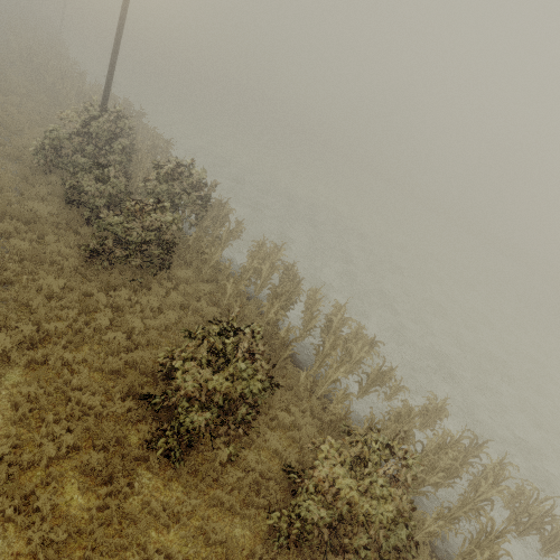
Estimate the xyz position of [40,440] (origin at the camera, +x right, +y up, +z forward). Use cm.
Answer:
(-443, -298, 654)

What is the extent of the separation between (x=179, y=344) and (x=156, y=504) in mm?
4595

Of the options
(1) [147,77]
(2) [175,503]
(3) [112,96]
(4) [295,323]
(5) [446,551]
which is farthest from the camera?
(1) [147,77]

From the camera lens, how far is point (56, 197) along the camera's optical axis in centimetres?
1444

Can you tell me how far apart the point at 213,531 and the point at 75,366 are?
4.77m

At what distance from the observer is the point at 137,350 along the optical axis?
9.97 meters

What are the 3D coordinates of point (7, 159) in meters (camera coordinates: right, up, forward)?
(-11.76, 5.16, 15.71)

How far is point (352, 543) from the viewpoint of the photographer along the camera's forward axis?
616 cm

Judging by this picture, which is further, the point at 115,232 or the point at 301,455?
the point at 115,232

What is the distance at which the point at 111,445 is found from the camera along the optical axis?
7155 millimetres

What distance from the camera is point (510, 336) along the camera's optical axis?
2566cm

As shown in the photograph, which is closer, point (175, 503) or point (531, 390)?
point (175, 503)

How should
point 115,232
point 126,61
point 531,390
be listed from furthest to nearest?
point 126,61 → point 531,390 → point 115,232

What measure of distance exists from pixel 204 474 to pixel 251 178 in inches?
1095

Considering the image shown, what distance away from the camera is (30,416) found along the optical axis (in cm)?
732

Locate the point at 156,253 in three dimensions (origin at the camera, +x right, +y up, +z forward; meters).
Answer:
(-4.20, 0.87, 12.22)

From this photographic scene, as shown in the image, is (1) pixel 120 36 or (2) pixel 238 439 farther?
(1) pixel 120 36
